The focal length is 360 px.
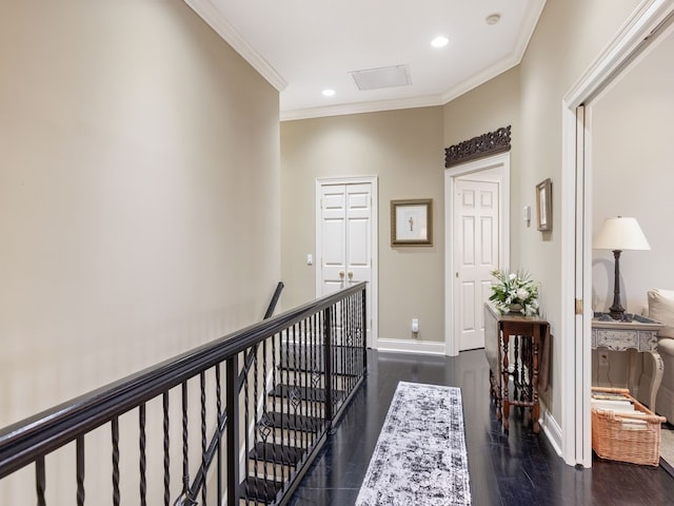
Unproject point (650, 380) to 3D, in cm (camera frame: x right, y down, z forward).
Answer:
(236, 96, 275)

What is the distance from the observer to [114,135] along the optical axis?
1939 millimetres

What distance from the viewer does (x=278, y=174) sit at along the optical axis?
3.87 m

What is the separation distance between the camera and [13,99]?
4.82 ft

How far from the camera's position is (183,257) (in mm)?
2467

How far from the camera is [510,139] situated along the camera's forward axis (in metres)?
3.49

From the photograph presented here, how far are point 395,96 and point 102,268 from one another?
373 centimetres

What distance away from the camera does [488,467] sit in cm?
217

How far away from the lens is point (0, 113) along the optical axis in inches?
56.0

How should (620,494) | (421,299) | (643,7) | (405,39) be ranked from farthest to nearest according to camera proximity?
(421,299), (405,39), (620,494), (643,7)

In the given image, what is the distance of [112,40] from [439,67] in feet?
9.59

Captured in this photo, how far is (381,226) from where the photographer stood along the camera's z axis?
183 inches

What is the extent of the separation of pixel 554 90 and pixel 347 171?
104 inches

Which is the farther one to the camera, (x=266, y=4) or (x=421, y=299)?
(x=421, y=299)

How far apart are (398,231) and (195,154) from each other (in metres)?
2.69

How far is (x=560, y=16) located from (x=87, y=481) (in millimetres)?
3720

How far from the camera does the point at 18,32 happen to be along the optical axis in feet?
4.89

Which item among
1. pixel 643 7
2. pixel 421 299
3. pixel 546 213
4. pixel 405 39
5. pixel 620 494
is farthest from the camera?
pixel 421 299

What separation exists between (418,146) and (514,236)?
1645 millimetres

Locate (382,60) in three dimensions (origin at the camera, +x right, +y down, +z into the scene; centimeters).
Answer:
(44, -186, 352)

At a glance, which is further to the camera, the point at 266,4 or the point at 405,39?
the point at 405,39

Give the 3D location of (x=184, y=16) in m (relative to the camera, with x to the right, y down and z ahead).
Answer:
(-1.03, -1.60, 2.46)

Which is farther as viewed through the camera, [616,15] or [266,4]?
[266,4]
